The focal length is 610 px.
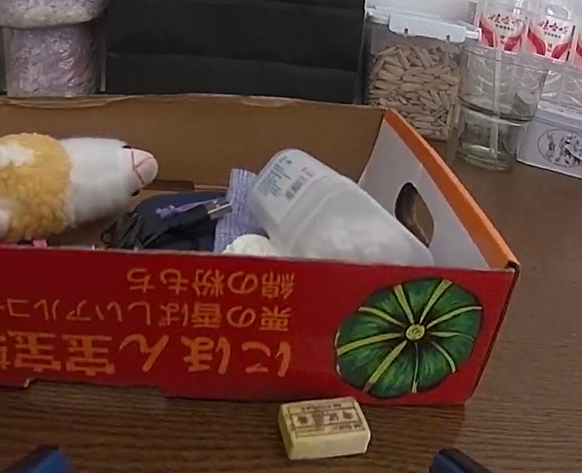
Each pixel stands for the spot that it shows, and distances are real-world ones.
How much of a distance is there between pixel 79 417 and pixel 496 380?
0.189 metres

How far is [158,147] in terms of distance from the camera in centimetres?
41.4

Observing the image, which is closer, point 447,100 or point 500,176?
point 500,176

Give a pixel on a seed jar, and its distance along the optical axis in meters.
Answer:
(414, 69), 0.585 meters

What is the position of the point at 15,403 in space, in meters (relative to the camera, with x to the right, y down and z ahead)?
(-0.112, 0.066, 0.223)

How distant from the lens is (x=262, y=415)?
0.236 m

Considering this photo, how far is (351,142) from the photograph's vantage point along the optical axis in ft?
1.396

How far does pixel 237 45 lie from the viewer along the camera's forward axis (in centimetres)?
57.8

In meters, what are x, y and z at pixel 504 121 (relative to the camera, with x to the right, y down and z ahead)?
(0.201, -0.112, 0.546)

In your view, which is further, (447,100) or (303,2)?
(447,100)

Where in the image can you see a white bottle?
[324, 211]

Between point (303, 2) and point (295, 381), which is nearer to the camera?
point (295, 381)

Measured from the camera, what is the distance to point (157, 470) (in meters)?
0.204

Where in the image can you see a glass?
(495,122)

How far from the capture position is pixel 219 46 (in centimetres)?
57.8

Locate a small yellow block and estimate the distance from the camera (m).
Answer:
(324, 430), 0.217 m

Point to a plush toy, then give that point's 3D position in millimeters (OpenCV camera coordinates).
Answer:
(55, 191), at (-120, -25, 296)

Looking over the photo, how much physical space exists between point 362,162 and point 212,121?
0.109 metres

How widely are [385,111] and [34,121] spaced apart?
24.5cm

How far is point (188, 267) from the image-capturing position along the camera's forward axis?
0.673 feet

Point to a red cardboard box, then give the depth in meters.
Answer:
(55,330), 0.214 meters

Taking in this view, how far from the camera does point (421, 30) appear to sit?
1.841 feet

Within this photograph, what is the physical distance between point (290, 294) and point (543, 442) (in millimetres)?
131
